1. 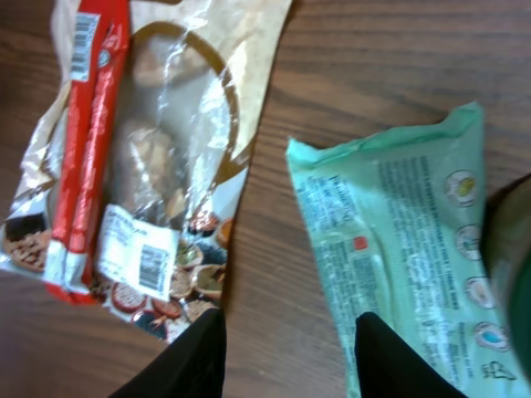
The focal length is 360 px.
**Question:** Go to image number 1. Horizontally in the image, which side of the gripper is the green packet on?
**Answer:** right

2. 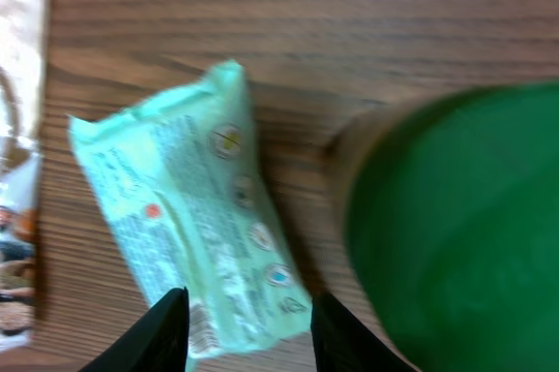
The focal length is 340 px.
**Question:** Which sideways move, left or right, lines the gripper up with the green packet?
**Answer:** left

